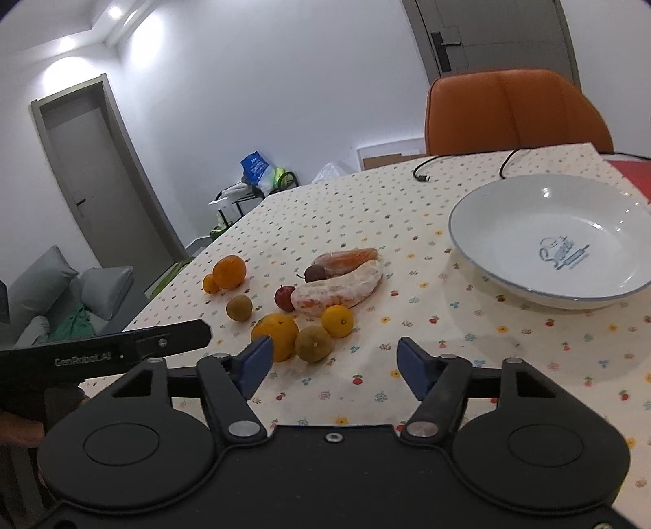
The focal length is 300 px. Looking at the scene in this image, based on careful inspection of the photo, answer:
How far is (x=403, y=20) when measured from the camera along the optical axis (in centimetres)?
118.7

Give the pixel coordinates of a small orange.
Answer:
(337, 320)

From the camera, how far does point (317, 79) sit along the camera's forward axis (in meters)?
1.554

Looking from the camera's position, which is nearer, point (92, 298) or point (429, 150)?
point (429, 150)

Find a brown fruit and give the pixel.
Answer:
(312,344)

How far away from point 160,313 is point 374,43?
1.671 metres

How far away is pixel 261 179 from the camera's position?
189.1 centimetres

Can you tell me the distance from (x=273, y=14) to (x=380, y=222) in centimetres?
182.7

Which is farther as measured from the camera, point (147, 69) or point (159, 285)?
point (159, 285)

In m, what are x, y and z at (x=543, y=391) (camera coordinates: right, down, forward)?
(0.058, 0.034, 0.065)

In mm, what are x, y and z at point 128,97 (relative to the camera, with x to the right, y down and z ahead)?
(-1881, -1558, 1969)

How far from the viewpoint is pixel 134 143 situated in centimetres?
211.8

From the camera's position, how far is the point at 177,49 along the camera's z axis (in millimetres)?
1613

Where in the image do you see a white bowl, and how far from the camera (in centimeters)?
(508, 211), 27.6 centimeters

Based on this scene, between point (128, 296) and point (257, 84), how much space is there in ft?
4.935

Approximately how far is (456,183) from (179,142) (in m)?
2.461

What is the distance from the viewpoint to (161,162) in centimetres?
233.2

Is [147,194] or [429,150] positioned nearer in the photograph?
[429,150]

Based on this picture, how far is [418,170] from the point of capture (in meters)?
0.498

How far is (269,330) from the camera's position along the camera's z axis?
22.2 cm
